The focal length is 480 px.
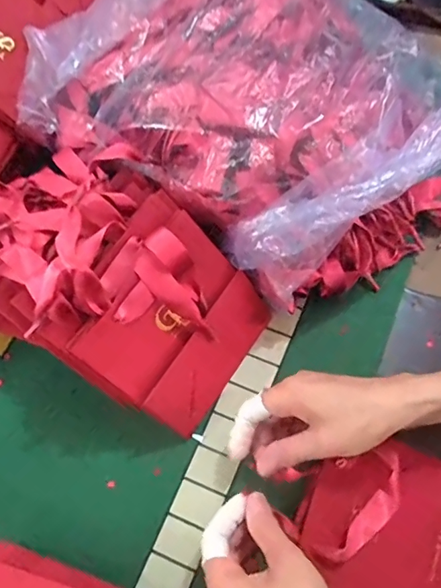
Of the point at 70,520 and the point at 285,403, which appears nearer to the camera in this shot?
the point at 285,403

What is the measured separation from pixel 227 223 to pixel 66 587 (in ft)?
1.024

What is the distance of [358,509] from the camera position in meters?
0.360

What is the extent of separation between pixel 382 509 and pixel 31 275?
0.322 m

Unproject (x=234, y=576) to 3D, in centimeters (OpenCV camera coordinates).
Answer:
(0.9, 18.7, 30.2)

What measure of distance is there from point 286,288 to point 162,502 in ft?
0.692

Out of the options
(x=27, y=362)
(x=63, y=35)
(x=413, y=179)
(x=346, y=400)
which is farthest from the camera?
(x=63, y=35)

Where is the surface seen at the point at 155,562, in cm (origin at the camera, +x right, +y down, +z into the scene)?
(-5.3, 21.9, 37.5)

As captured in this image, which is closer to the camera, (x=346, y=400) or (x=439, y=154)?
(x=346, y=400)

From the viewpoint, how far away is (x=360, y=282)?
46.1 cm

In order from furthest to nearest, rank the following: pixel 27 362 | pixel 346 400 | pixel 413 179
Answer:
1. pixel 27 362
2. pixel 413 179
3. pixel 346 400

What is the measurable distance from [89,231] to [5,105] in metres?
0.200

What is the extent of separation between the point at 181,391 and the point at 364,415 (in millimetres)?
151

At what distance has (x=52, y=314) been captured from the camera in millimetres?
339

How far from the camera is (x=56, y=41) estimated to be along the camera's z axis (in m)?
0.498

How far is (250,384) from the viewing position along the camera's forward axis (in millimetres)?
434

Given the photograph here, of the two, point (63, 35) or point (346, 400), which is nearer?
point (346, 400)

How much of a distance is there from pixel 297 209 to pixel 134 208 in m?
0.134

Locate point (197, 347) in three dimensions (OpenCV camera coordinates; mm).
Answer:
(-19, 45, 401)

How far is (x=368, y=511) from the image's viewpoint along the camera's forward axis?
1.177ft

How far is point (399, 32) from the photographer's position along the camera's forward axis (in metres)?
0.515

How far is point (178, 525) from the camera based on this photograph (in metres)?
0.387

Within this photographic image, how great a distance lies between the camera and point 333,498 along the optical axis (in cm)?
36.3
